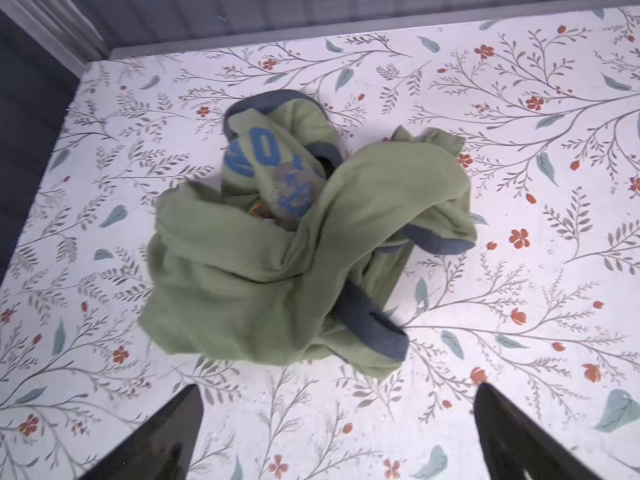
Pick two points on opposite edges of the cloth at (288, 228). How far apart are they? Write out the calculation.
Actual span ≈ 21.9 cm
Edges: (155, 211), (462, 252)
Span in pixels = √((462 − 155)² + (252 − 211)²) = 310 px
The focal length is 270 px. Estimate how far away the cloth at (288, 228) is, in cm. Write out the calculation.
Depth = focal length × actual span / span in pixels = 270 × 21.9 / 310 = 19.1 cm
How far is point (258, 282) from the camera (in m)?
0.19
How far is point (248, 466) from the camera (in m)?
0.21
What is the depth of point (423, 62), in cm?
29.4
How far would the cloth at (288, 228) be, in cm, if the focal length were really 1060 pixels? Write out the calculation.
Depth = focal length × actual span / span in pixels = 1060 × 21.9 / 310 = 74.9 cm
